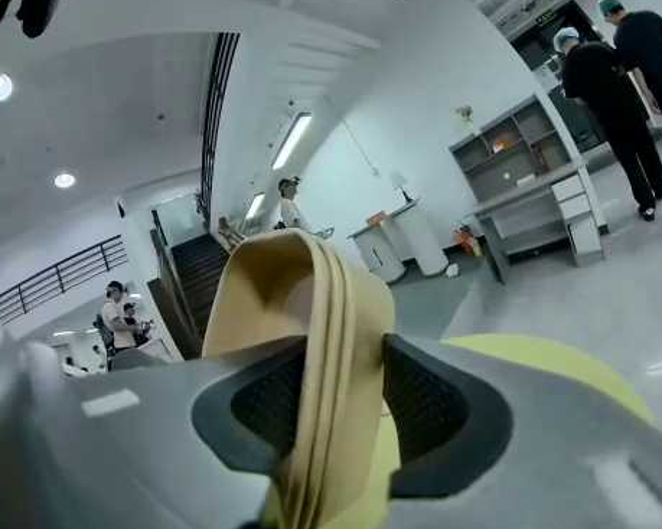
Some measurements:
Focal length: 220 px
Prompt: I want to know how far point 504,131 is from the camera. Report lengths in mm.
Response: 1188

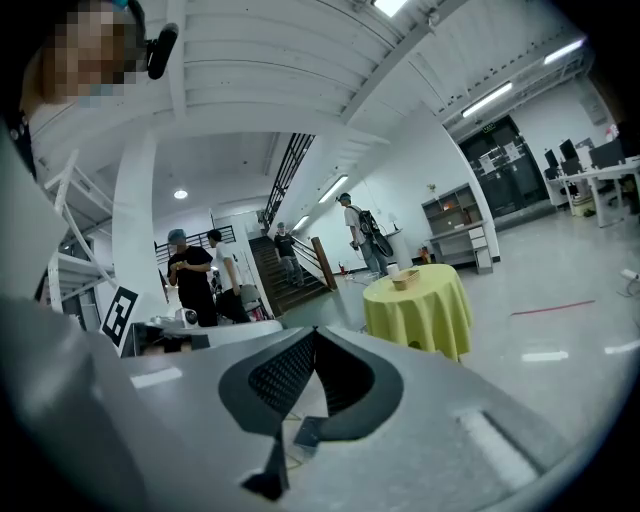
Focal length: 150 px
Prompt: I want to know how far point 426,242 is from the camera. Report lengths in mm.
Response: 2393

